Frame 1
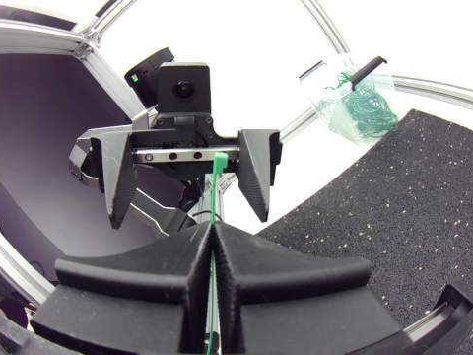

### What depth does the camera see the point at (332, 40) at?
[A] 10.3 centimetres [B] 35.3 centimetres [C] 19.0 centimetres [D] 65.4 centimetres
D

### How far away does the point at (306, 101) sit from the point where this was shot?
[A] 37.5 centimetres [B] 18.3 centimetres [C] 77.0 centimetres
C

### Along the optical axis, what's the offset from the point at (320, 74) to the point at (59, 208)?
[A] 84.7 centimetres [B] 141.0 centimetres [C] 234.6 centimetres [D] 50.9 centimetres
D

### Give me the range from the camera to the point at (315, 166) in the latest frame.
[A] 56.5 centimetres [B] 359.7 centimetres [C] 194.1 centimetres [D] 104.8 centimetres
A

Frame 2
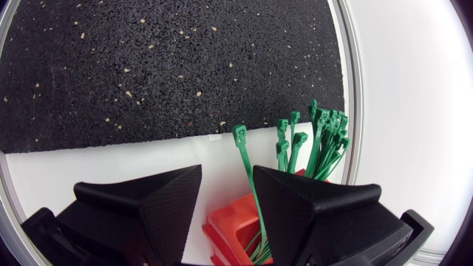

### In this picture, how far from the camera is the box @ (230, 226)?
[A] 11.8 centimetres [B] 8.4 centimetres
A

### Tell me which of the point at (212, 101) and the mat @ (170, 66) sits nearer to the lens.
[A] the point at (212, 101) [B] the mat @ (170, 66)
B

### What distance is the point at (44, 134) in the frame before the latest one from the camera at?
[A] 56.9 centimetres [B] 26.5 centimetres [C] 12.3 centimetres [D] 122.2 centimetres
D

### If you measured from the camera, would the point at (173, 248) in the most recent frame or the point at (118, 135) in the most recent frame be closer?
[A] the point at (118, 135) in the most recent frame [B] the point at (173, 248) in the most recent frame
B

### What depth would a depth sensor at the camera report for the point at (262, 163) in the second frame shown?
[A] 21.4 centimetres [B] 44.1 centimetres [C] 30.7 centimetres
A

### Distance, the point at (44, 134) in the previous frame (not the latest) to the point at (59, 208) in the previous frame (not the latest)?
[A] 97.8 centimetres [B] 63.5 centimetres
B

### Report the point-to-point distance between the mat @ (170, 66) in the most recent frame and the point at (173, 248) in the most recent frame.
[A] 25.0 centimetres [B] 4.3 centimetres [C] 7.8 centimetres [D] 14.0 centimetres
D

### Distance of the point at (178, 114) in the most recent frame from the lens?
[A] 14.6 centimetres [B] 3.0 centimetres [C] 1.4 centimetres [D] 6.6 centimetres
A

